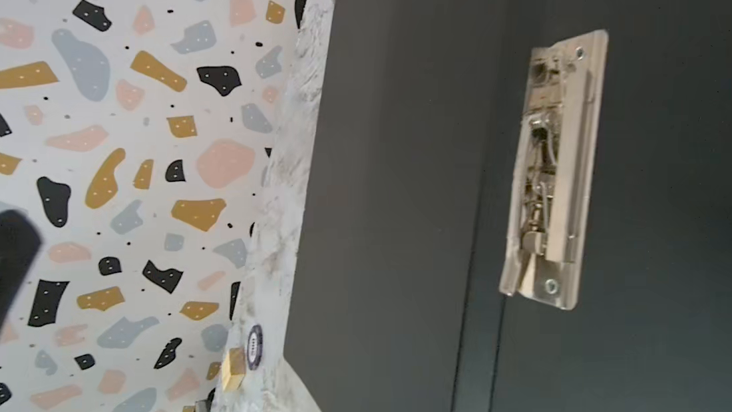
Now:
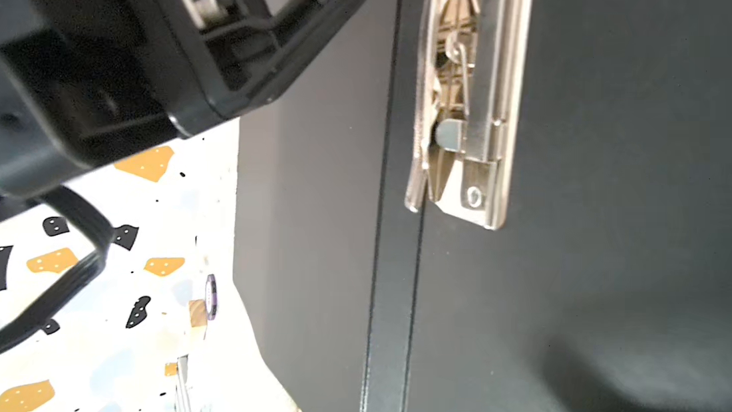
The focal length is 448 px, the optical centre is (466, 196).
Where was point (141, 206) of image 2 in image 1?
[187, 253]
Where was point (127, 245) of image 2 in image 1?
[169, 288]
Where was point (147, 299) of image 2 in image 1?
[178, 341]
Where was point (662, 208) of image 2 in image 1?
[730, 344]
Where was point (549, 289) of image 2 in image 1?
[639, 387]
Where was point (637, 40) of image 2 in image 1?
[714, 232]
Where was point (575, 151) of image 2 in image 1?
[664, 293]
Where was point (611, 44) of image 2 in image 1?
[694, 228]
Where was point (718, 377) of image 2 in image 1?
out of view
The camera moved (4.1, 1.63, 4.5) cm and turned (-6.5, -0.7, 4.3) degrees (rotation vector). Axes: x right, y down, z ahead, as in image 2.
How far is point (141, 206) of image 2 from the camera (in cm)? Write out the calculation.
Same point in image 1: (187, 253)
Lens distortion: small
Without the rotation = (187, 253) rotated by (6.5, 0.7, -4.3) degrees = (200, 222)
Disparity in x = 200 - 141 = 59 px
Pixels from centre = 200 - 466 = -266 px
Depth = (focal length * move right - pixels from centre * move ahead) / disparity = (448 * 4.1 - (-266) * 4.5) / 59 = (1836.8 - (-1197)) / 59 = 3033.8 / 59 = 51.4 cm
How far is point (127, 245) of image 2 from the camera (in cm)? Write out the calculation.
Same point in image 1: (169, 288)
Lens distortion: small
Without the rotation = (169, 288) rotated by (6.5, 0.7, -4.3) degrees = (188, 257)
Disparity in x = 188 - 127 = 61 px
Pixels from centre = 188 - 466 = -278 px
Depth = (focal length * move right - pixels from centre * move ahead) / disparity = (448 * 4.1 - (-278) * 4.5) / 61 = (1836.8 - (-1251)) / 61 = 3087.8 / 61 = 50.6 cm
